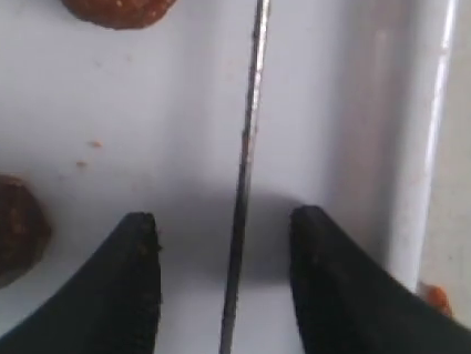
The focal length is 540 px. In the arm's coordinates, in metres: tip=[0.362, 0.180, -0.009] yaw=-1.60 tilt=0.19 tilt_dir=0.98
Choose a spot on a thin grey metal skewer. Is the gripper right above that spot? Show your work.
Thin grey metal skewer: pixel (234, 270)
Spot straight below the gripper: (227, 233)
Error right in the image: about 0.002 m
Error up in the image: about -0.009 m
Image right, in the arm's axes = (cos(yaw), sin(yaw)) = (cos(-1.60), sin(-1.60)) = (-0.029, -1.000)
Image up, in the arm's axes = (-sin(yaw), cos(yaw)) = (1.000, -0.029)
Move = error right * image right + error up * image up = 0.002 * (-0.029, -1.000) + (-0.009) * (1.000, -0.029) = (-0.009, -0.002) m
Goal = tip + move = (0.362, 0.180) + (-0.009, -0.002) = (0.353, 0.178) m
Distance to move = sqrt((-0.009)^2 + (-0.002)^2) = 0.009 m
Lined up (within 0.02 m)? 0.009 < 0.02, so yes
